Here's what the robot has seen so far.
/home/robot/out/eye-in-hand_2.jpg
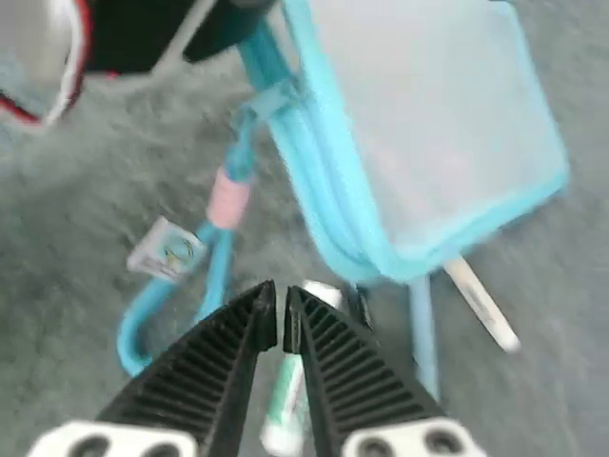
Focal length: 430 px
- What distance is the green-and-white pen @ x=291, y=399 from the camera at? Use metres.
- ~0.207m
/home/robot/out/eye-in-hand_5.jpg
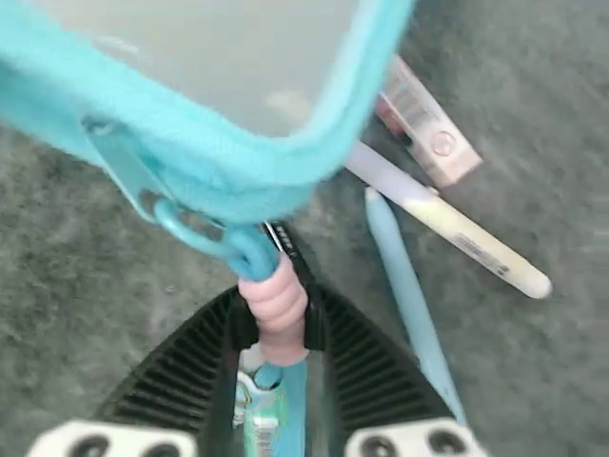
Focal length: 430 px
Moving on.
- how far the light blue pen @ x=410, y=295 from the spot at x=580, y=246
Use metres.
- ~0.079m
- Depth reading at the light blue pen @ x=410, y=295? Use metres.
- ~0.184m
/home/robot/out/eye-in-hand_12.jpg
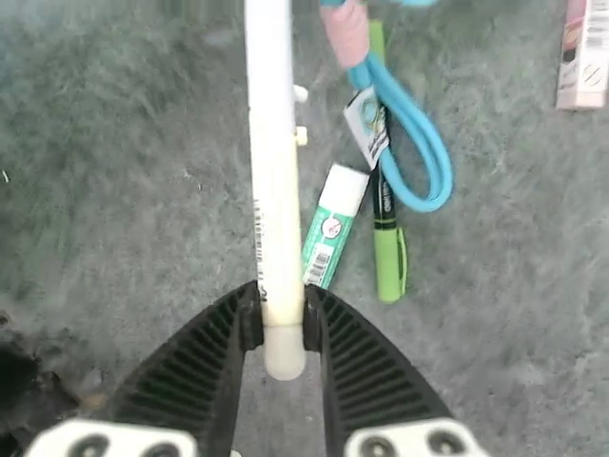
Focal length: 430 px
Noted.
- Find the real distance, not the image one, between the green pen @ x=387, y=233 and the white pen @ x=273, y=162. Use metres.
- ~0.112m
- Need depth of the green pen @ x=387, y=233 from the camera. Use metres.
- ~0.223m
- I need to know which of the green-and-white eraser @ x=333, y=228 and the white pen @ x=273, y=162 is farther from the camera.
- the green-and-white eraser
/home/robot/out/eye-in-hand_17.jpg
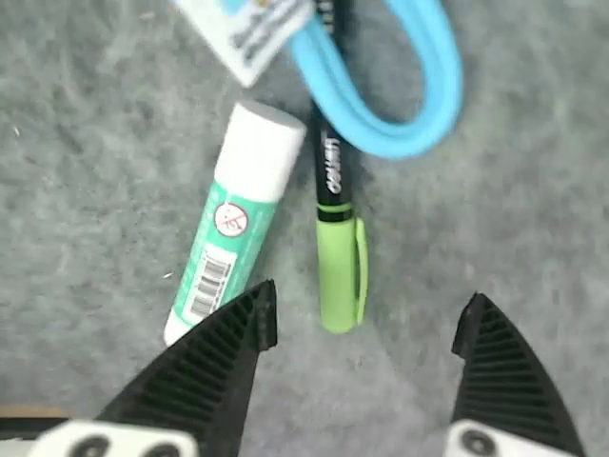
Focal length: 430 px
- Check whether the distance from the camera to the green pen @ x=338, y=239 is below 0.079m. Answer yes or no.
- no
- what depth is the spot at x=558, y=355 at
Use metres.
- ~0.165m
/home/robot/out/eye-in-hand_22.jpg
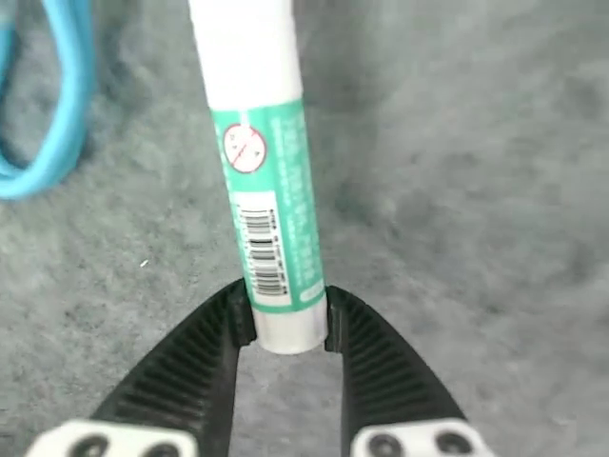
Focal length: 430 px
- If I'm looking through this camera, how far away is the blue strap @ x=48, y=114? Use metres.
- ~0.126m
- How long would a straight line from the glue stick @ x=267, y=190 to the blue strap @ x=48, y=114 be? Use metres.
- ~0.076m
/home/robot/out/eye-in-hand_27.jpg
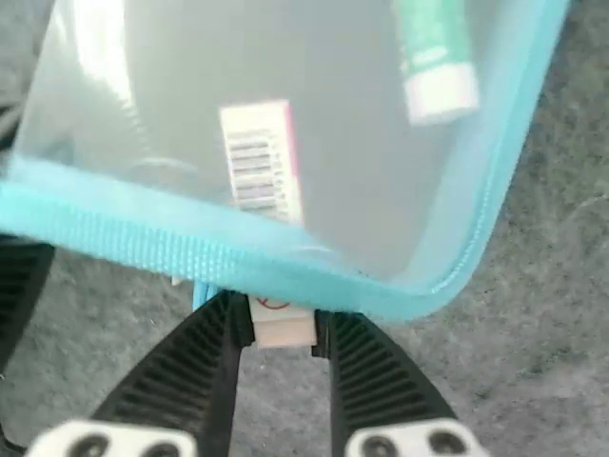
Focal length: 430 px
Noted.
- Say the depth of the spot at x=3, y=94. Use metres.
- ~0.187m
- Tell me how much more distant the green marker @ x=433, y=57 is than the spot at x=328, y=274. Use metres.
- ~0.061m
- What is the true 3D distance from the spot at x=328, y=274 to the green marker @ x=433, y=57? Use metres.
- ~0.114m
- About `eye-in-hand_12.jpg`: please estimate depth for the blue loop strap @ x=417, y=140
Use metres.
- ~0.218m
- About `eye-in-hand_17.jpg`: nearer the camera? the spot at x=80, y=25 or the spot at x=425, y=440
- the spot at x=80, y=25
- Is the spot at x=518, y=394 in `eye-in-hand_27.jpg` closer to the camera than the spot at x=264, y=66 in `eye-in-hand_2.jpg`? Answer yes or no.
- no
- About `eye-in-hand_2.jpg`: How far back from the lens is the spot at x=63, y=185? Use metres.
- ~0.223m
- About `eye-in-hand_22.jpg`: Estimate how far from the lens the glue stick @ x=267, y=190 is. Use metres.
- ~0.100m
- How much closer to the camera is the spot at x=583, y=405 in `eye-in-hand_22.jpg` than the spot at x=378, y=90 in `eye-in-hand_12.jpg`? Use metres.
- 0.040m
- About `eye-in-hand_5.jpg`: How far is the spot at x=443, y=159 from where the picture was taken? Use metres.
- ~0.185m
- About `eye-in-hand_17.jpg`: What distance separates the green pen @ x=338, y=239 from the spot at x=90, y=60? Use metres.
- ~0.088m
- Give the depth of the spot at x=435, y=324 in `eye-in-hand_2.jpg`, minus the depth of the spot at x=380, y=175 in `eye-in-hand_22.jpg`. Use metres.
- 0.114m
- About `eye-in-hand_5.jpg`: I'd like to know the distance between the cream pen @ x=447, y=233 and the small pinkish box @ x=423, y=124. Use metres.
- ~0.048m
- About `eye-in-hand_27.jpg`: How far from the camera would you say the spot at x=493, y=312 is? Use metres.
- ~0.219m
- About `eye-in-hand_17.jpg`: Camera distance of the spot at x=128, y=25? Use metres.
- ~0.120m
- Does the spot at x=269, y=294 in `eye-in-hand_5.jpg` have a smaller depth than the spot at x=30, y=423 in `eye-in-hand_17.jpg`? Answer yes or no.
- yes
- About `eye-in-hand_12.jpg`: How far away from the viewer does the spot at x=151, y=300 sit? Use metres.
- ~0.231m
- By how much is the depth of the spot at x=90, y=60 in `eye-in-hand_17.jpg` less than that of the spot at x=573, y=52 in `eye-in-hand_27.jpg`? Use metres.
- 0.056m
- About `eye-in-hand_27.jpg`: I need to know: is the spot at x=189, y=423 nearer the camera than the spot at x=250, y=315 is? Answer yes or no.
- yes
